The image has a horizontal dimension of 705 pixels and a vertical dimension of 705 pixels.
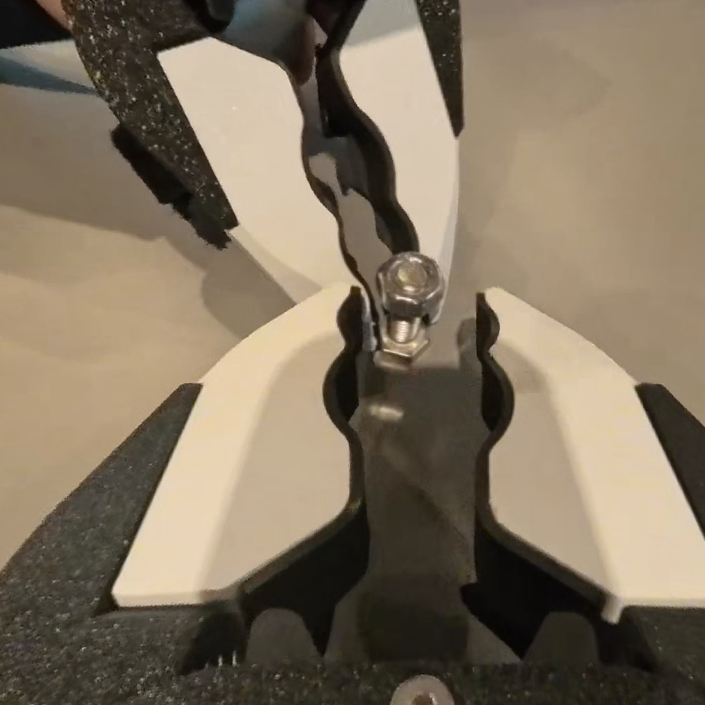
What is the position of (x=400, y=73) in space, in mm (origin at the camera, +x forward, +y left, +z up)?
(142, -14, 74)

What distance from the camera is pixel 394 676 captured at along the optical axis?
5.2cm

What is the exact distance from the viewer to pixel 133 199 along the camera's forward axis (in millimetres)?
203

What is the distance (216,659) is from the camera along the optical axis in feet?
0.212

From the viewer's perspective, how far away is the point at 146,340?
0.582 ft

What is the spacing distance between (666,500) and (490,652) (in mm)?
88

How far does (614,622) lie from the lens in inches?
2.31

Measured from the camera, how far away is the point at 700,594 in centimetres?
5.8

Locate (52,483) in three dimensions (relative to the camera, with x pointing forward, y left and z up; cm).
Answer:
(15.8, 7.7, -3.4)

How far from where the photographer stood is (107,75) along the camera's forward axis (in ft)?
0.406

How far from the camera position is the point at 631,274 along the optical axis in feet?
0.616

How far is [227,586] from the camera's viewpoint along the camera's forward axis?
0.216ft

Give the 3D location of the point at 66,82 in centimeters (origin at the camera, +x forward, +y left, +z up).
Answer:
(23.0, 11.0, 10.7)
